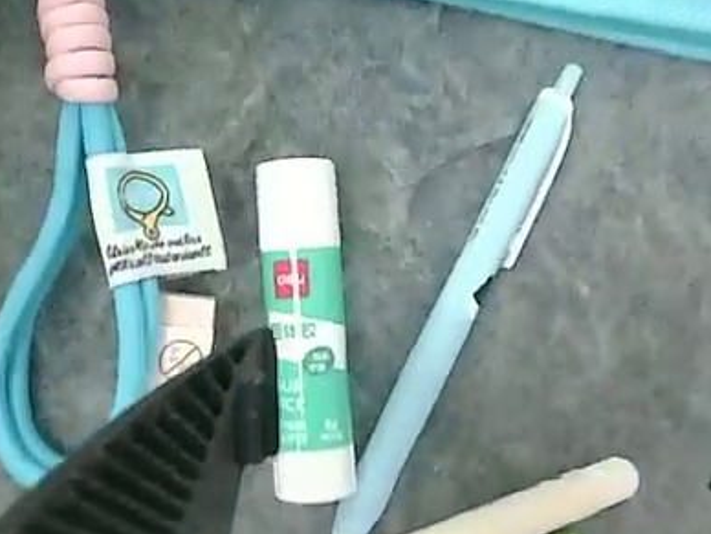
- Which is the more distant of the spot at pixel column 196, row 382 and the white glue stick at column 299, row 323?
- The white glue stick at column 299, row 323 is farther.
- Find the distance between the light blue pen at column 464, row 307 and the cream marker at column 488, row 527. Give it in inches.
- The distance is about 2.2 in.
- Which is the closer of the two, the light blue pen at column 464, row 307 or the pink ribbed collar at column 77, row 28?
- It's the pink ribbed collar.
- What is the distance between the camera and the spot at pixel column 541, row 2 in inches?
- Its depth is about 8.5 in.
